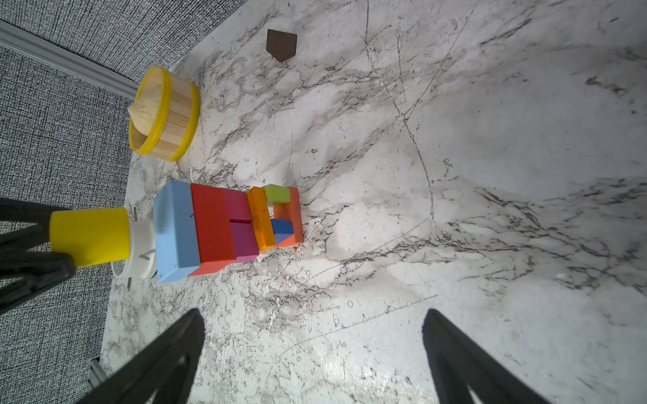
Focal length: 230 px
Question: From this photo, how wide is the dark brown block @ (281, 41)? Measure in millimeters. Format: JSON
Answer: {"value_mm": 38}

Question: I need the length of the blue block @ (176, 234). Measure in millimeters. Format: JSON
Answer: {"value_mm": 63}

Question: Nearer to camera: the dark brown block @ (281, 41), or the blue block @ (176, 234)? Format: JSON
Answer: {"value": "blue block"}

